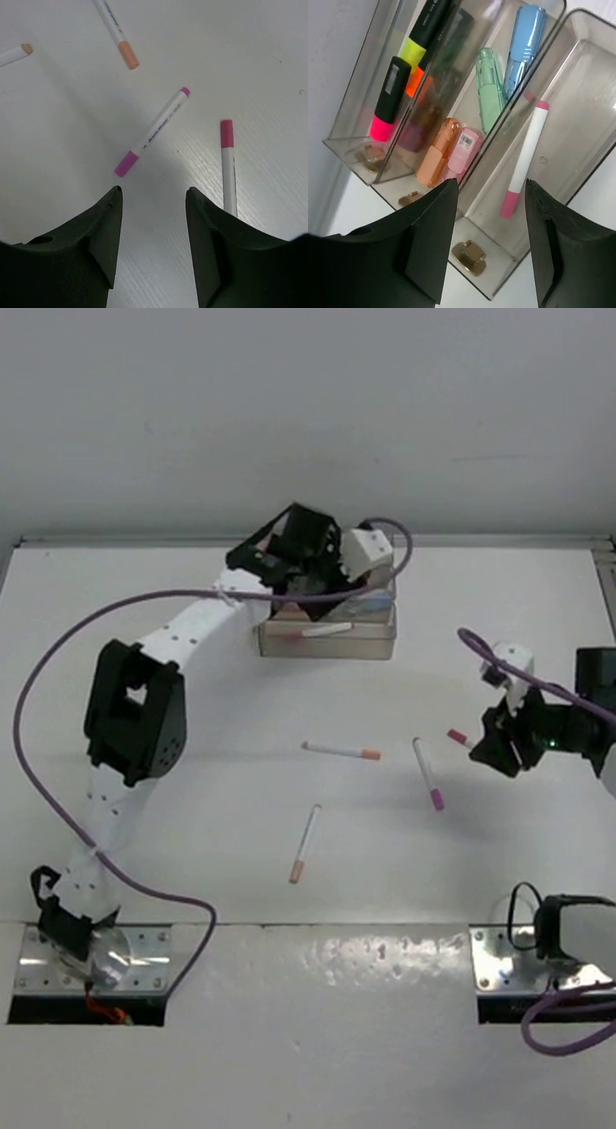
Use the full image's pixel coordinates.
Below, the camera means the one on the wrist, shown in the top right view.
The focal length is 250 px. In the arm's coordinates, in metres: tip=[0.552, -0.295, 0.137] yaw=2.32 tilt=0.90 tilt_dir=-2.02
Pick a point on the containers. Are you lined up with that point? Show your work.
Containers: pixel (601, 38)
Where the gripper would land if lowered straight down: (539, 167)
Gap right in the picture ≈ 0.057 m
Gap up in the picture ≈ 0.105 m
Picture right, in the arm's axes = (cos(yaw), sin(yaw)) = (cos(2.32), sin(2.32)) = (-0.681, 0.732)
Picture up, in the arm's axes = (-sin(yaw), cos(yaw)) = (-0.732, -0.681)
Move = gap right * picture right + gap up * picture up = 0.057 * (-0.681, 0.732) + 0.105 * (-0.732, -0.681) = (-0.116, -0.030) m
New position = tip + move = (0.552, -0.295) + (-0.116, -0.030) = (0.436, -0.325) m
Distance to move = sqrt((-0.116)^2 + (-0.030)^2) = 0.120 m
Lined up (within 0.02 m)? 0.120 >= 0.02, so no
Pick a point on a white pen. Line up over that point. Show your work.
White pen: pixel (525, 154)
Where the gripper would land if lowered straight down: (539, 167)
Gap right in the picture ≈ -0.014 m
Gap up in the picture ≈ 0.013 m
Picture right, in the arm's axes = (cos(yaw), sin(yaw)) = (cos(2.32), sin(2.32)) = (-0.681, 0.732)
Picture up, in the arm's axes = (-sin(yaw), cos(yaw)) = (-0.732, -0.681)
Move = gap right * picture right + gap up * picture up = -0.014 * (-0.681, 0.732) + 0.013 * (-0.732, -0.681) = (0.000, -0.019) m
New position = tip + move = (0.552, -0.295) + (0.000, -0.019) = (0.552, -0.314) m
Distance to move = sqrt(0.000^2 + (-0.019)^2) = 0.019 m
Lined up before moving (within 0.02 m)? 0.019 < 0.02, so yes
